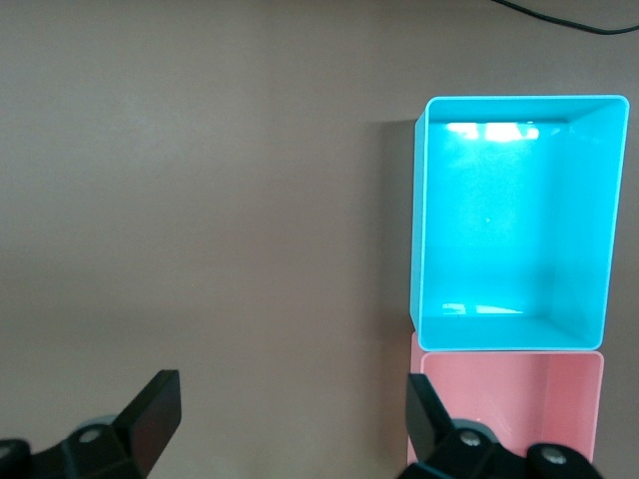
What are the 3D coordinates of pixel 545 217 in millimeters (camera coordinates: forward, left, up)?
(577, -336, 36)

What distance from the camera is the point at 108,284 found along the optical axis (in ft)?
1.972

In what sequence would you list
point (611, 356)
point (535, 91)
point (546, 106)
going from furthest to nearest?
point (611, 356), point (535, 91), point (546, 106)

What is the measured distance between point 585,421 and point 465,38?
56.5cm

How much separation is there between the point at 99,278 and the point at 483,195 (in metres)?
0.603

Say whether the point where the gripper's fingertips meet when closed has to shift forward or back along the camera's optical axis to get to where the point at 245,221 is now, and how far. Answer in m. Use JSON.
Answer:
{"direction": "forward", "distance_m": 0.418}

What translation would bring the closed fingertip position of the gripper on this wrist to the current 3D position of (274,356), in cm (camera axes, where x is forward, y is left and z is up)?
(45.0, 6.6, -12.4)

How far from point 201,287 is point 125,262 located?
0.405 ft

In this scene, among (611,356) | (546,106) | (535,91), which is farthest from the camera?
(611,356)

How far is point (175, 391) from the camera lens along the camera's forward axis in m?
0.145

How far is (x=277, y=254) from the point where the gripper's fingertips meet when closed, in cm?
43.1

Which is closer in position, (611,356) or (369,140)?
(369,140)

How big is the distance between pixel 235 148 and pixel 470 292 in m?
0.419

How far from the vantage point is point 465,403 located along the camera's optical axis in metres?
0.622

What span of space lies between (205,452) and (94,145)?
52.2 centimetres

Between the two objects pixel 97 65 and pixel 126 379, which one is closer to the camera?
pixel 97 65

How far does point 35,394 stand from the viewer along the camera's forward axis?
63.2cm

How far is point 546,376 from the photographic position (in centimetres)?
61.2

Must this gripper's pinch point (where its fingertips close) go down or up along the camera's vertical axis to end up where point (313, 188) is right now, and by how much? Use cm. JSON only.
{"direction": "up", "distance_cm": 13.8}

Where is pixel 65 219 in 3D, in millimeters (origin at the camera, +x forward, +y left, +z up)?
(586, 393, 34)

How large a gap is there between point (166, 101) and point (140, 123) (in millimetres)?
51

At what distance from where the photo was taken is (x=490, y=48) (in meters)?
0.538

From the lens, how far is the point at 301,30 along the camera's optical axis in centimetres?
53.9

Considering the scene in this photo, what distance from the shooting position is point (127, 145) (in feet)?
1.863

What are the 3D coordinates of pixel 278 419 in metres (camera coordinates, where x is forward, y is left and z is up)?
(0.631, 0.072, -0.293)

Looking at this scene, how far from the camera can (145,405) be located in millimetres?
122

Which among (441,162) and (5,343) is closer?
(441,162)
